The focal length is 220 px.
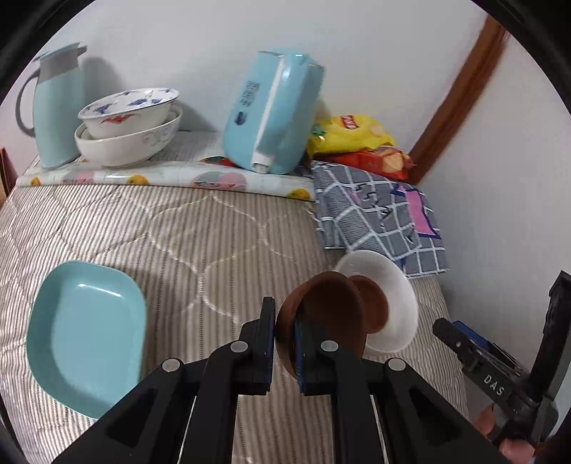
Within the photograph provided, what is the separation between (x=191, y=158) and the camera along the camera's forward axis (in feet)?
1.10

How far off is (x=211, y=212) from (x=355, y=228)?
0.19 metres

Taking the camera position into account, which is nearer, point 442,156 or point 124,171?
point 124,171

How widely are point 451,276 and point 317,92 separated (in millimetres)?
503

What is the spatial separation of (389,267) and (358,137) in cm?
25.8

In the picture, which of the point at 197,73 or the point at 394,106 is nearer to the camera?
the point at 197,73

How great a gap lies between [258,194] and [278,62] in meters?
0.20

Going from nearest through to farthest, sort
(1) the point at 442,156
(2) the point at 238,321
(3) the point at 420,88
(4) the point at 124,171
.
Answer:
(2) the point at 238,321 < (4) the point at 124,171 < (3) the point at 420,88 < (1) the point at 442,156

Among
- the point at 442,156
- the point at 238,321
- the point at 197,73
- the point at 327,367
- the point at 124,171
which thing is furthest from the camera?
the point at 442,156

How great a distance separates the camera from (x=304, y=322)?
0.09m

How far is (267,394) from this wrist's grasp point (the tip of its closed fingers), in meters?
0.12

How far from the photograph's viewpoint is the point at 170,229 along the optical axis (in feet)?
0.82

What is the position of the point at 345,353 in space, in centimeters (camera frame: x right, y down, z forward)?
(2.3, 3.8, 7.1)

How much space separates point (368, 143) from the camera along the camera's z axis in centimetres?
36.0

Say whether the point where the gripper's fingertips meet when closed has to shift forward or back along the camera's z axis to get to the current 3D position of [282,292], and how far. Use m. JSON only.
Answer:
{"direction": "forward", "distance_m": 0.119}

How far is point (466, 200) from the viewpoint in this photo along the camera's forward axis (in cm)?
38.1

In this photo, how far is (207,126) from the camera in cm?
39.6

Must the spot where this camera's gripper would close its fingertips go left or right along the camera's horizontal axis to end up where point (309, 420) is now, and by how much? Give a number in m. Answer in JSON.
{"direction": "right", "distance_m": 0.029}

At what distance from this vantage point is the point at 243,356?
0.07m

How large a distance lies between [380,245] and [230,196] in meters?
0.22

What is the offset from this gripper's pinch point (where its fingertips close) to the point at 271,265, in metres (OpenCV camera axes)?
(-0.013, -0.014, 0.135)

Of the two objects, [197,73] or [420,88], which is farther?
[420,88]

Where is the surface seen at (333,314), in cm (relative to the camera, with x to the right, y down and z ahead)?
(3.3, 4.2, 13.4)

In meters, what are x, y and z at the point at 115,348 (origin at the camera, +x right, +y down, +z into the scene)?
(-0.157, 0.094, 0.146)

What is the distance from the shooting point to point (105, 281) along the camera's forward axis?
163 mm

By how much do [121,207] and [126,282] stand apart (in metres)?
0.14

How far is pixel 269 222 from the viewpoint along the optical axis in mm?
303
